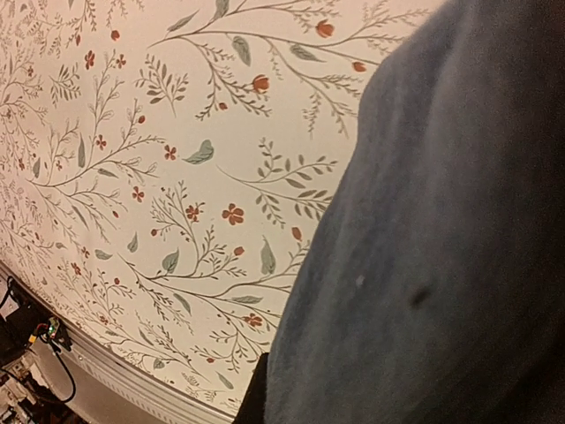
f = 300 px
- Which is closer to the camera if you compare the spot at pixel (116, 195) and the spot at pixel (214, 102)?
- the spot at pixel (214, 102)
- Which is closer to the camera if you compare the spot at pixel (193, 143) and the spot at pixel (47, 204)?
- the spot at pixel (193, 143)
- Which is closer to the camera if you compare the spot at pixel (94, 64) and the spot at pixel (233, 79)?
- the spot at pixel (233, 79)
